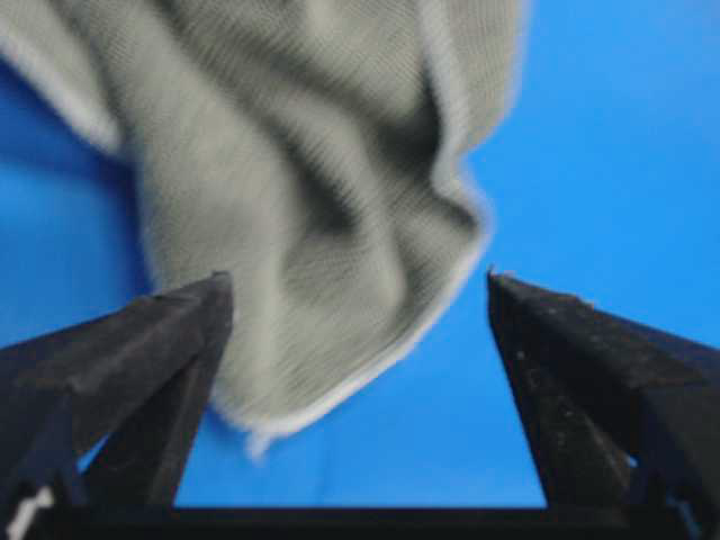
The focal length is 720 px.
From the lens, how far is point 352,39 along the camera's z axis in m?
0.217

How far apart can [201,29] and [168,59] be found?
1.4 cm

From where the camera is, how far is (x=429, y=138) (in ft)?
0.753

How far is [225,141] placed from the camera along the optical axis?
0.202 meters

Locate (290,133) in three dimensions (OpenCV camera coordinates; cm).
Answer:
(-1.7, -3.9, 21.1)

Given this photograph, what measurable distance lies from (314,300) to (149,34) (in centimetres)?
8.8

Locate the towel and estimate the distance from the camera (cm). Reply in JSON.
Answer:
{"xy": [339, 203], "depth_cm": 21.3}

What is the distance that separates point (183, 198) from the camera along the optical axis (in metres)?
0.193

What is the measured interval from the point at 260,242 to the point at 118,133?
0.159ft

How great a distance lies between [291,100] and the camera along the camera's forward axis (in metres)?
0.211

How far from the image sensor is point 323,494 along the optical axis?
20.7 cm

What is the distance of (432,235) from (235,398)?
8.1 cm

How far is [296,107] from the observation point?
8.34 inches

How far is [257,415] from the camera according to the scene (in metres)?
0.197

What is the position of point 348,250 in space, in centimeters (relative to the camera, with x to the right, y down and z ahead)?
(0.0, -0.5, 21.5)
